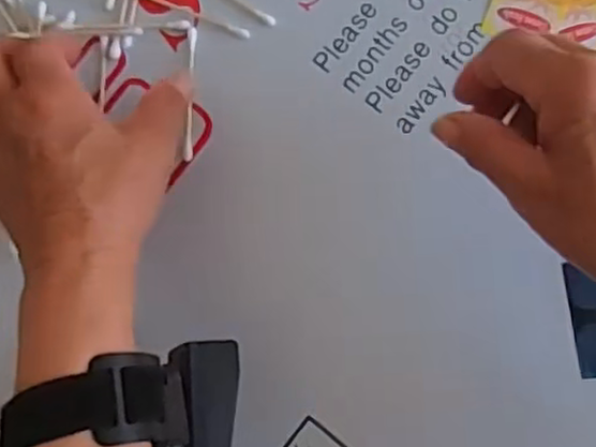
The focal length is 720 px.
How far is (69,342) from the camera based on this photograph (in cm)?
30.2

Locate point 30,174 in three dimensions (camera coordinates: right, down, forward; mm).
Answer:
(-113, -22, 331)

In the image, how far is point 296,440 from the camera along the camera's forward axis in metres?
0.39

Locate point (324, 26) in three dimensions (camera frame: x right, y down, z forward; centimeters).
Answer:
(1.6, -10.9, 39.3)

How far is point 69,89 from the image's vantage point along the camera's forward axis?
0.34m

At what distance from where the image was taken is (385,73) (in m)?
0.39

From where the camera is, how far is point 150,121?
0.35 m

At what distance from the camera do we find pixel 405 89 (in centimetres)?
38.3

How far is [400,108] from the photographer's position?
38.3 centimetres

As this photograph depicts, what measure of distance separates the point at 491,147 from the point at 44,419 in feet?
0.66

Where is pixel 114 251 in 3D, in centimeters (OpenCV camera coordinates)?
(-7.5, 1.1, 31.8)

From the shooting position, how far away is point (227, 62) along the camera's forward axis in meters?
0.40

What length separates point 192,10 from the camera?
16.14 inches

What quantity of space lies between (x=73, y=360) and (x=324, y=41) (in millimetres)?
205

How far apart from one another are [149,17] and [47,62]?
0.254ft
